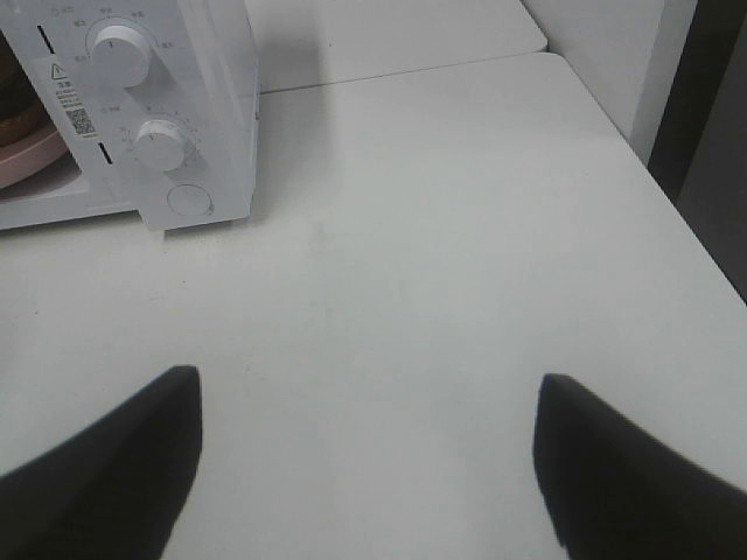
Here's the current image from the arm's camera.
1. Position of the white dial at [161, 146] w.r.t. the fingertips, camera axes x right, y down, z forward, in mm.
(-157, -115, 313)
2. I'm trying to figure out where the round button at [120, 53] is compared to the tips of the gripper fingers. Can you give me x, y, z in mm? The axes follow the camera: x right, y down, z forward.
(-164, -165, 262)
